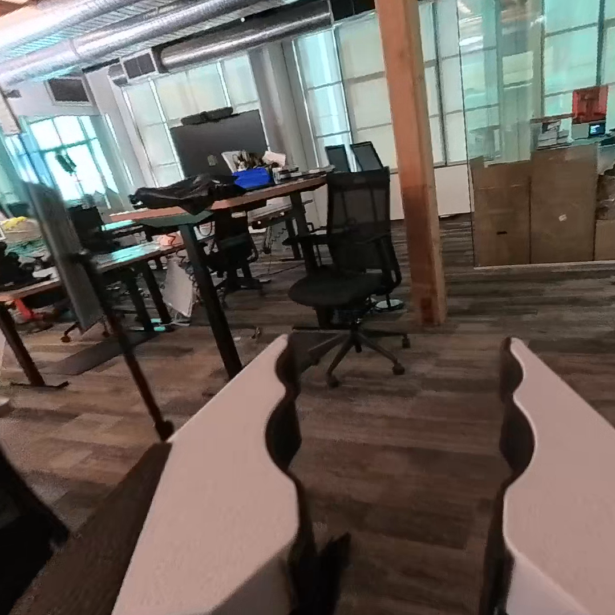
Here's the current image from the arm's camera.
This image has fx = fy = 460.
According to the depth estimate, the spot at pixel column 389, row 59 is 2.81 m from the camera.
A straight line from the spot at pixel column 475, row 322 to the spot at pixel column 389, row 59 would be 1.65 m long.
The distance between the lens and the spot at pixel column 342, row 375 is 2.78 m.
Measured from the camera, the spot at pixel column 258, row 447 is 0.09 m away.
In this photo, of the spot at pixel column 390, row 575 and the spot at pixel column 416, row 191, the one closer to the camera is the spot at pixel column 390, row 575.
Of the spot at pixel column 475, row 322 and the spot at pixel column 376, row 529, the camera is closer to the spot at pixel column 376, row 529.
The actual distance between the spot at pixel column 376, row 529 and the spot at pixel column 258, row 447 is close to 1.62 m.
